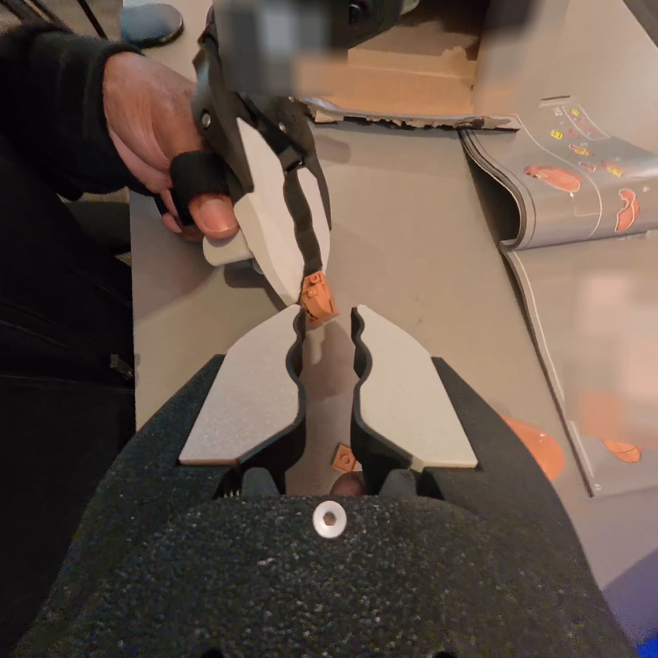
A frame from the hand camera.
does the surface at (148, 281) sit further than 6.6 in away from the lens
Yes

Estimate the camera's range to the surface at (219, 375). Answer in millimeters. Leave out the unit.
85

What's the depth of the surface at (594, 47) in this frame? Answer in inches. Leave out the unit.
11.8

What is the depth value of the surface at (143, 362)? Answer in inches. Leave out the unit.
8.3

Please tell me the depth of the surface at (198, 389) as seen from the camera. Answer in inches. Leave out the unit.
3.2

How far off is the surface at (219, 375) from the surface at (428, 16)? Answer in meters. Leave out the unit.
0.449

